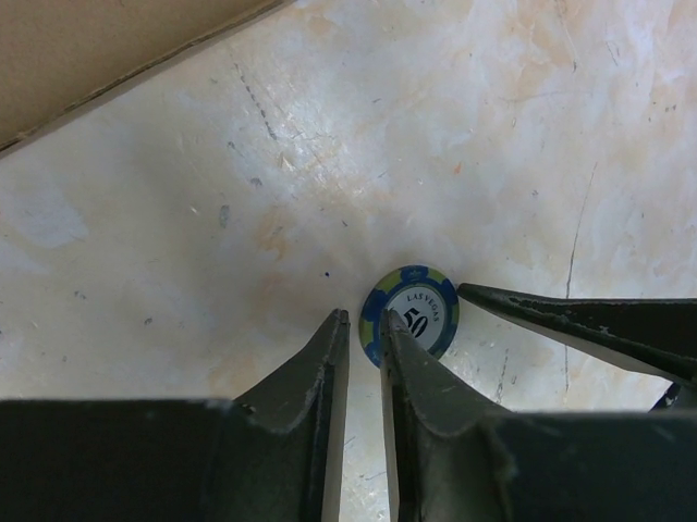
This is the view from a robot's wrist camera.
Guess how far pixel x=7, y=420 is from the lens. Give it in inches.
about 1.3in
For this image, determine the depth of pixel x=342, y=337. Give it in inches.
about 4.7in
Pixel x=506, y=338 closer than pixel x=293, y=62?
no
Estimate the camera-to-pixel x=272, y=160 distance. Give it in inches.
about 5.3in
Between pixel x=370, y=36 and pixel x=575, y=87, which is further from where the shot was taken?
pixel x=575, y=87
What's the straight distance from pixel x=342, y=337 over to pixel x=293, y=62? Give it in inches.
about 3.0in
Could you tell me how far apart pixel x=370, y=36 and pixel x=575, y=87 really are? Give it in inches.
about 3.6in
